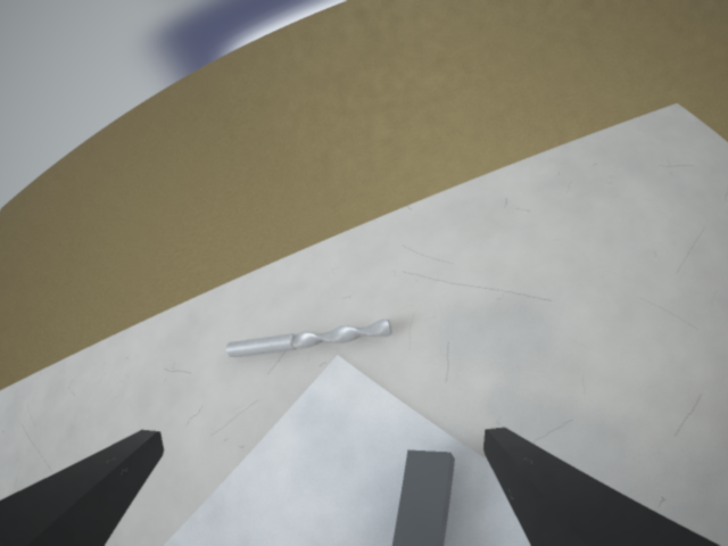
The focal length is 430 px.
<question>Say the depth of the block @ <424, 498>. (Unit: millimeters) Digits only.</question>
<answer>166</answer>
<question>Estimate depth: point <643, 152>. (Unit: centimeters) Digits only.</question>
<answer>25.8</answer>
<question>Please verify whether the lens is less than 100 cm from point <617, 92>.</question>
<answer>Nope.</answer>
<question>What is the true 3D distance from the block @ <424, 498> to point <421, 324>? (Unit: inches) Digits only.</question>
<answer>3.9</answer>
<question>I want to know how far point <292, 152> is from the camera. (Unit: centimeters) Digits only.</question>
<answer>210.7</answer>
